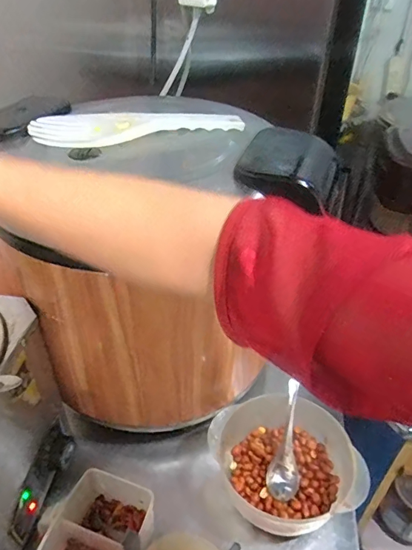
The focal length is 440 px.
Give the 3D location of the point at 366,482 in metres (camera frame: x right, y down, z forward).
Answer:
(0.182, 0.235, 0.494)

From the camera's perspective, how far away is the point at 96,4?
2.427 feet

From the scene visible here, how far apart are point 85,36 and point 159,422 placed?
0.670m

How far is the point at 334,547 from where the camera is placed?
517 mm

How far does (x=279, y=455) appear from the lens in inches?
22.38

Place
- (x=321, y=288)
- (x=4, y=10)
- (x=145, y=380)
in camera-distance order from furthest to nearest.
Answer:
(x=4, y=10) → (x=145, y=380) → (x=321, y=288)

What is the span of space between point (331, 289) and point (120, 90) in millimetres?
732

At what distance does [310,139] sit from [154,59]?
0.389 meters

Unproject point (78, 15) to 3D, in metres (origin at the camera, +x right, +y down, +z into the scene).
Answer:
(-0.222, -0.451, 0.758)

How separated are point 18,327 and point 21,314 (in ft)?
0.071

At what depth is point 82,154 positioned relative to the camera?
1.575 ft

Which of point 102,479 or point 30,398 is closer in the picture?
point 30,398

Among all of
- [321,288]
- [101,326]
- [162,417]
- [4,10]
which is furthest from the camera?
[4,10]

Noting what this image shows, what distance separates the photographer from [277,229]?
0.853ft

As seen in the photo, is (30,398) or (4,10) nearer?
(30,398)

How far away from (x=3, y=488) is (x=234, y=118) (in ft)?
1.821

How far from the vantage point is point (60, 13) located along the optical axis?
75.2 cm

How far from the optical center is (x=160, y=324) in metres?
0.455

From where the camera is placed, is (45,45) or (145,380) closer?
(145,380)

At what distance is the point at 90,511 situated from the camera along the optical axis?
505 mm

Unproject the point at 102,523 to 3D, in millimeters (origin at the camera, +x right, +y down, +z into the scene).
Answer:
(-119, 286, 503)

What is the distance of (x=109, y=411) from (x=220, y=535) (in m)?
0.199

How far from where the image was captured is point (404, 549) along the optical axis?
91.9 centimetres
